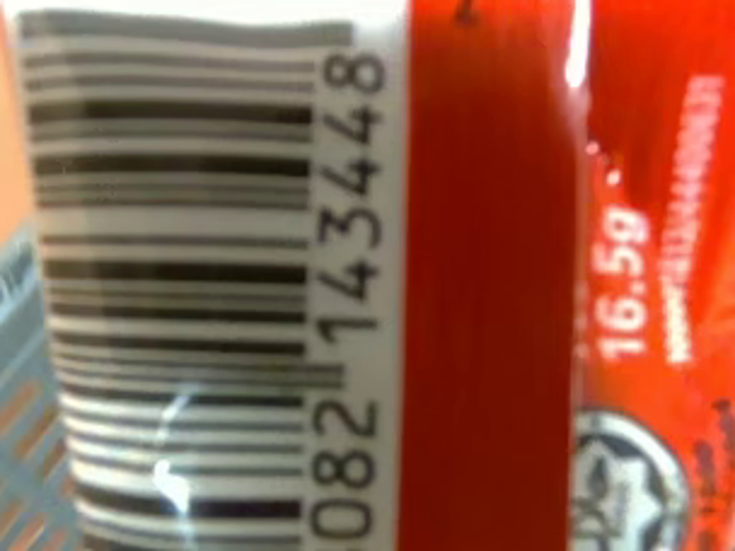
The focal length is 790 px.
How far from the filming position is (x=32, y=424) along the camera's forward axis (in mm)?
301

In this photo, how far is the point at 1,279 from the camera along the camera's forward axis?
10.61 inches

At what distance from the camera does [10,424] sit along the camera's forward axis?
290mm

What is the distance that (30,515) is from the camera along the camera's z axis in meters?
0.323

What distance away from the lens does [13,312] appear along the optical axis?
0.269 meters
